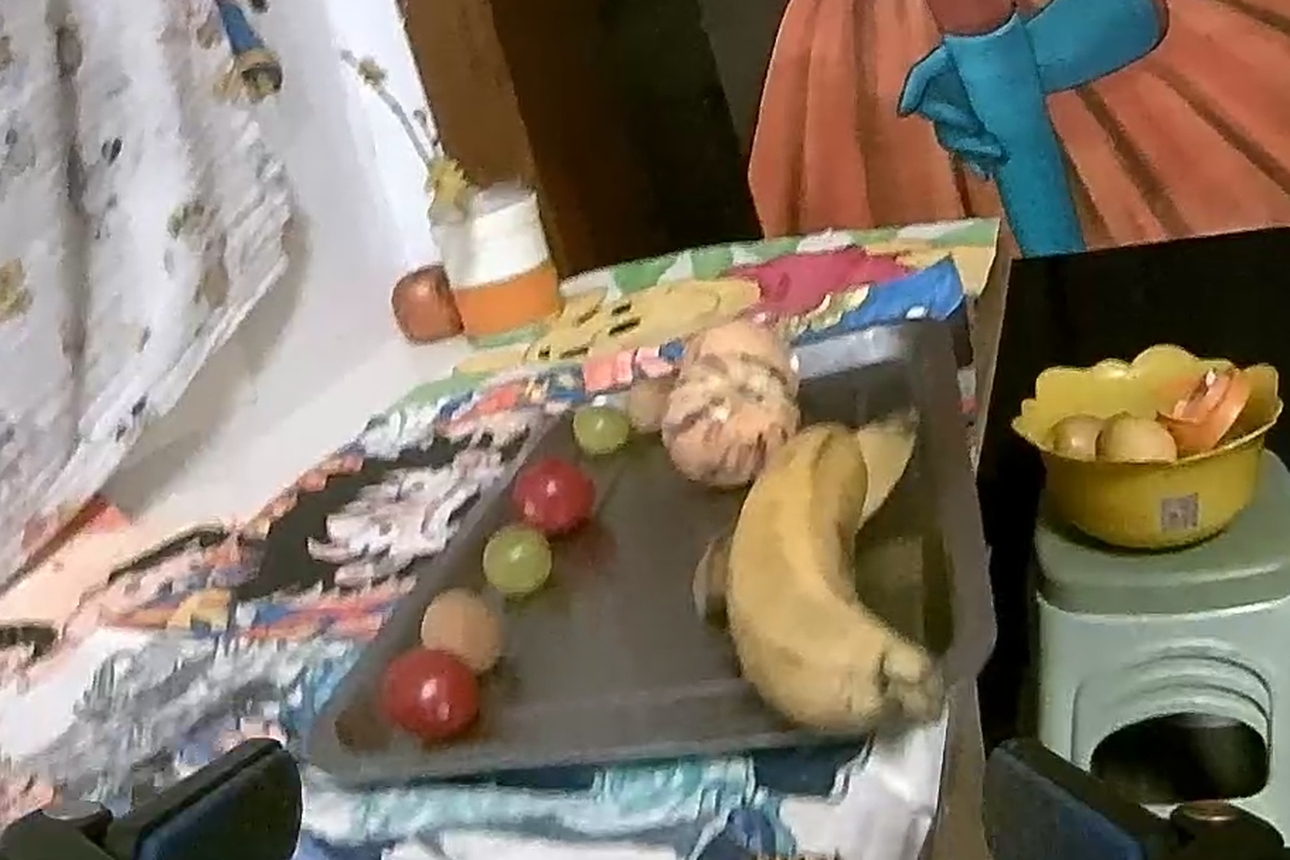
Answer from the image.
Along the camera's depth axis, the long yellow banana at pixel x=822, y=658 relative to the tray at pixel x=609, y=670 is closer.
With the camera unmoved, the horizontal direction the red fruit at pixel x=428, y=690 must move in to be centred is right.
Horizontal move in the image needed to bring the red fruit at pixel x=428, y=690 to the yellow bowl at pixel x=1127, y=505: right.
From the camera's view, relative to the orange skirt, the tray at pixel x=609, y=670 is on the left.
